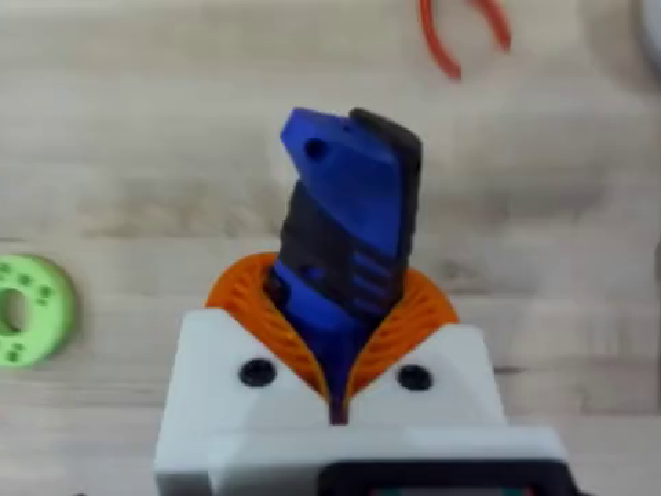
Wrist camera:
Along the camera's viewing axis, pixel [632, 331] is 39.9 centimeters out.
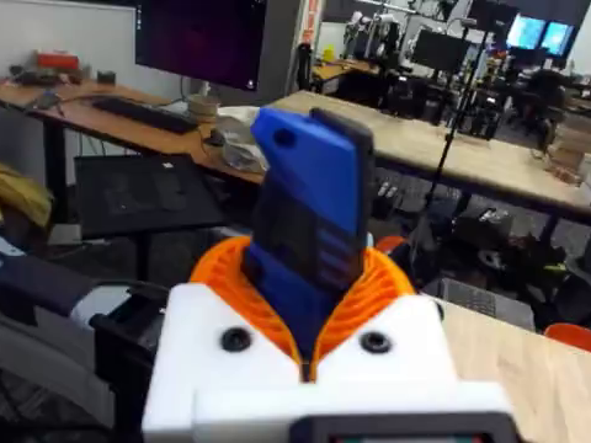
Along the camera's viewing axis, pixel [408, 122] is 262.4 centimeters out.
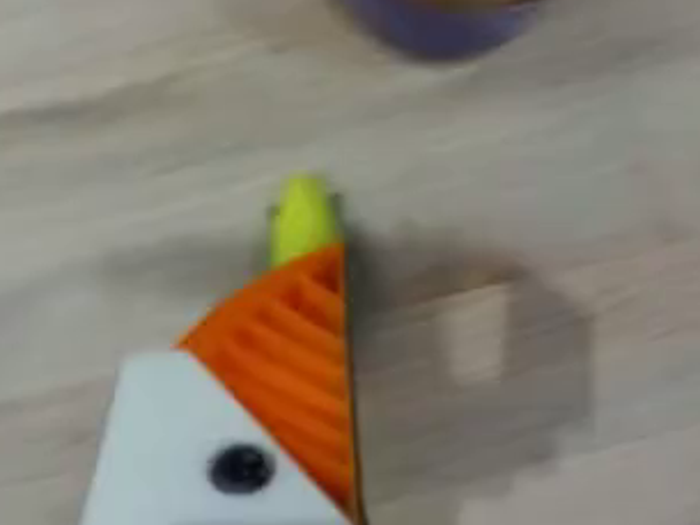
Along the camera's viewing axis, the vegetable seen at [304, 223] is 39.8 centimeters out.
